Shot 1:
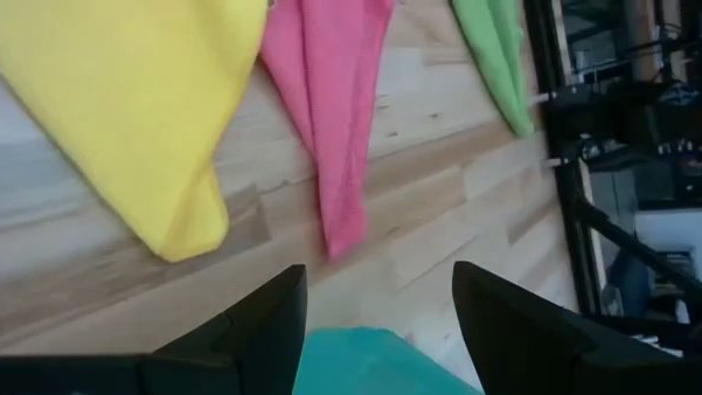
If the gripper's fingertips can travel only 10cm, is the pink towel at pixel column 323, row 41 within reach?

Nope

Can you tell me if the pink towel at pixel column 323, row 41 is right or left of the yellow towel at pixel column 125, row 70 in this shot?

Right

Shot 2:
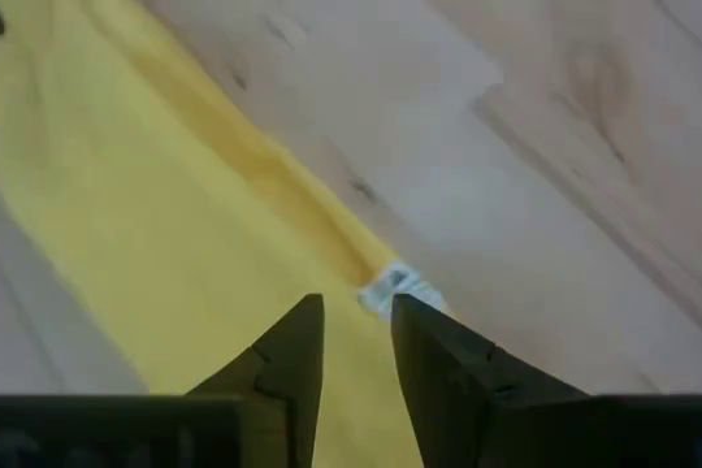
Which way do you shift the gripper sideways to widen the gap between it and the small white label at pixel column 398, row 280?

Left

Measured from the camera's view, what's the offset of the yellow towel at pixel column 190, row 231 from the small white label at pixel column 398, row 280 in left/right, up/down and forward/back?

Left by 8.2cm / up by 1.8cm / forward by 1.7cm

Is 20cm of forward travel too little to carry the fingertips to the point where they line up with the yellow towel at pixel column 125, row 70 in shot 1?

Nope

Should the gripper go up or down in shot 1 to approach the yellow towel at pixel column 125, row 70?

Up

